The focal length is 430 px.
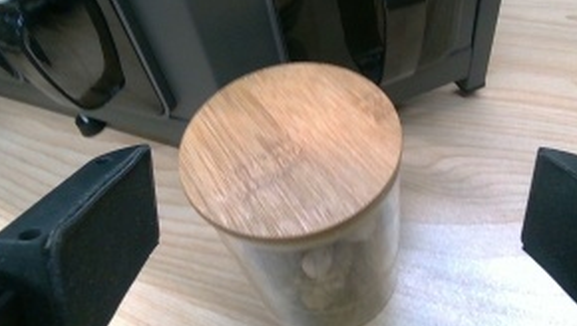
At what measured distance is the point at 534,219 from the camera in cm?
9.1

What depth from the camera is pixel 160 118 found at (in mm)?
216

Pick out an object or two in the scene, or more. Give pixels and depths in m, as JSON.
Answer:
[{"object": "bamboo lid", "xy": [293, 156], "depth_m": 0.125}]

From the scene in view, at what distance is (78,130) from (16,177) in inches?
1.77

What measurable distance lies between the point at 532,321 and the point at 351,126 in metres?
0.11

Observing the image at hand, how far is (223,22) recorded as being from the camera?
0.16 m

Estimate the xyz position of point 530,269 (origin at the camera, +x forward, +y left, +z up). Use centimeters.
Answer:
(17.8, -10.0, -4.4)

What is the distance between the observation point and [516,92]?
236mm

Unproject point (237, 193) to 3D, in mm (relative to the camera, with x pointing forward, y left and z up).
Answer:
(121, 14, -8)

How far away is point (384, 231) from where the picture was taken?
0.13 m

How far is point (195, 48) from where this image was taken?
0.540ft

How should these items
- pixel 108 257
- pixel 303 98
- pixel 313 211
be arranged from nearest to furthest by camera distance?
pixel 108 257, pixel 313 211, pixel 303 98

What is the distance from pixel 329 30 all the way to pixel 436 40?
5.6 cm

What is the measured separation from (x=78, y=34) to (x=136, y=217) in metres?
0.12

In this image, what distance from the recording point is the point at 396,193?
0.426ft

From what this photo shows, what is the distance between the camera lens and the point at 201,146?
0.13 meters

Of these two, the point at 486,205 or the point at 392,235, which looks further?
the point at 486,205

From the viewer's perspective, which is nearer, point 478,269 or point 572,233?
point 572,233
